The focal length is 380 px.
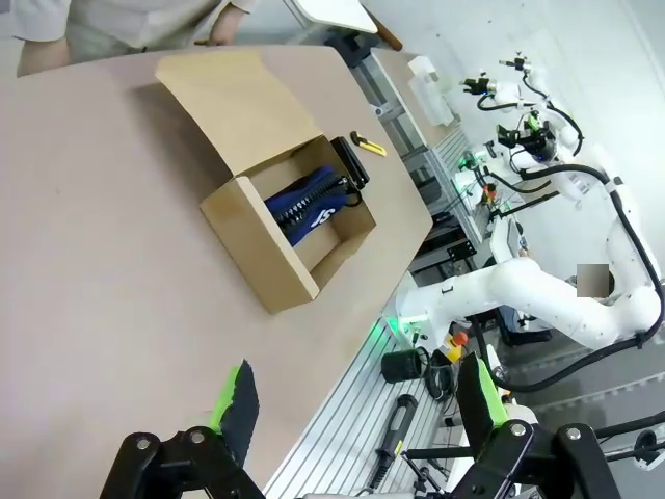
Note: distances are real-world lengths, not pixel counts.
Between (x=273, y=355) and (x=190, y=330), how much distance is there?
0.129m

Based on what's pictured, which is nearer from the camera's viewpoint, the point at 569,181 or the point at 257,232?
the point at 257,232

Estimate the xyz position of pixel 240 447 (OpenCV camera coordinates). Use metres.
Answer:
(-0.033, 0.069, 0.121)

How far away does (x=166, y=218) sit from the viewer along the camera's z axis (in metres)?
0.440

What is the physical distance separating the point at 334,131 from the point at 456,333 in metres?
0.706

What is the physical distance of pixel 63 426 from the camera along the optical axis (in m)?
0.270

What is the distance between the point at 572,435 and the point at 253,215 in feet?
1.334

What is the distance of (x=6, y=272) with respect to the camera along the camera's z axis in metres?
0.271

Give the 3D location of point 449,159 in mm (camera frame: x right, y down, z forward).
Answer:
(659, -540, 2011)

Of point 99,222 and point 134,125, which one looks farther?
point 134,125

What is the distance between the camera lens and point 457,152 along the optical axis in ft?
7.301

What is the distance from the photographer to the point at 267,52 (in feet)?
2.350

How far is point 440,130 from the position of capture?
6.715ft

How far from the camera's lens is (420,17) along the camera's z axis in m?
2.776

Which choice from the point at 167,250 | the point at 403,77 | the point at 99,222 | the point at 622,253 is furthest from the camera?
the point at 403,77

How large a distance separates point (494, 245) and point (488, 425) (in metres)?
2.082

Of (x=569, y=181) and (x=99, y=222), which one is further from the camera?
(x=569, y=181)

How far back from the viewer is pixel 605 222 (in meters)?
2.899

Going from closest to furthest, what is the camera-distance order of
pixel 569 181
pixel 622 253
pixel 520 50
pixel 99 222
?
pixel 99 222, pixel 622 253, pixel 569 181, pixel 520 50

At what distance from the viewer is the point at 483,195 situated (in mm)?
2094

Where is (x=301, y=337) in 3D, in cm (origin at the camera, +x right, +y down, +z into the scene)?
(-4.5, 12.2, 55.1)

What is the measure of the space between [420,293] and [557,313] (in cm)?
37.6

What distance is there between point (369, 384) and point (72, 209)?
0.734 m
